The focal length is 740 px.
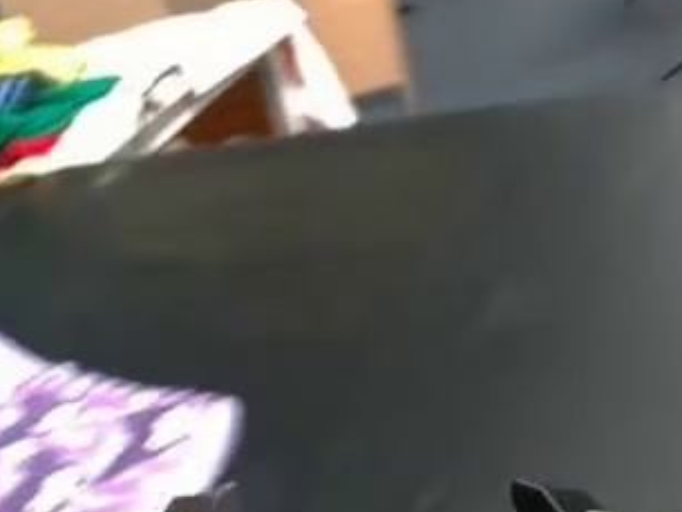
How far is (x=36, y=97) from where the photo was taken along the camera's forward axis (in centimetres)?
96.7

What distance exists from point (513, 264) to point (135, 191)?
41.1cm

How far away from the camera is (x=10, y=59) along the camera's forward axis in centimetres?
94.4

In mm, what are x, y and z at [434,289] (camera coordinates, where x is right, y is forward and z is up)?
(54, 423, -20)

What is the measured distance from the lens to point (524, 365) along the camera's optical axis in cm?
34.9

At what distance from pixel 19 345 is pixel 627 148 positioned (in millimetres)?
442

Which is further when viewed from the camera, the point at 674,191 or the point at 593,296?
the point at 674,191

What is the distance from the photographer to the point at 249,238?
1.802ft

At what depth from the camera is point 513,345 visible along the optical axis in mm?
365

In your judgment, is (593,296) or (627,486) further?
(593,296)

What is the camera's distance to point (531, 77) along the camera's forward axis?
2.740 meters

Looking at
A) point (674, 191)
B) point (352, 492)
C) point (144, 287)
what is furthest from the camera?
point (144, 287)

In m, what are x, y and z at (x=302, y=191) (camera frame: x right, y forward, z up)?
(-0.030, 0.586, 0.050)

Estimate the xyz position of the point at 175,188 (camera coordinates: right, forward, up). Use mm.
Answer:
(-150, 676, 60)

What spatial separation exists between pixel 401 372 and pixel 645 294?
0.128 metres

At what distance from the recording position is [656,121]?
19.68 inches

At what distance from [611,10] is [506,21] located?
46.8 centimetres

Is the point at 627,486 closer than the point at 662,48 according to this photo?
Yes

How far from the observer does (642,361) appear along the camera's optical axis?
0.329 meters

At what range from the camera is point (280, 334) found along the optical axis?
43.5cm

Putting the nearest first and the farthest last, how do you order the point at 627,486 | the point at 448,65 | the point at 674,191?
the point at 627,486
the point at 674,191
the point at 448,65

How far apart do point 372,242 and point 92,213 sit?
0.329 metres

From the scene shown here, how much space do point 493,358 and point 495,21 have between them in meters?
3.300
